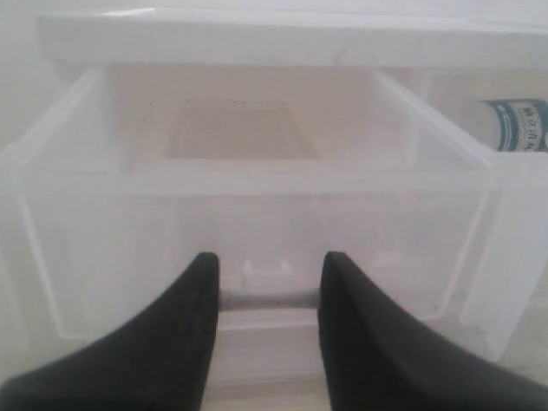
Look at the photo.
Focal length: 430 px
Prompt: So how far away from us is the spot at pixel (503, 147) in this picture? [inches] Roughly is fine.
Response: 10 in

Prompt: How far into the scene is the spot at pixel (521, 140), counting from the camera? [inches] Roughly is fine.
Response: 10 in

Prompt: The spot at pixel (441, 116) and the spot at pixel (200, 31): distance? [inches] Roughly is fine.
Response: 6 in

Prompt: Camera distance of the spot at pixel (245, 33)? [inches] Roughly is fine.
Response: 7 in

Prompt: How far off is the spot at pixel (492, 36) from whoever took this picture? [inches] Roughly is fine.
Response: 8 in

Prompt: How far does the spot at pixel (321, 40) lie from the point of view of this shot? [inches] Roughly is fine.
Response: 8 in

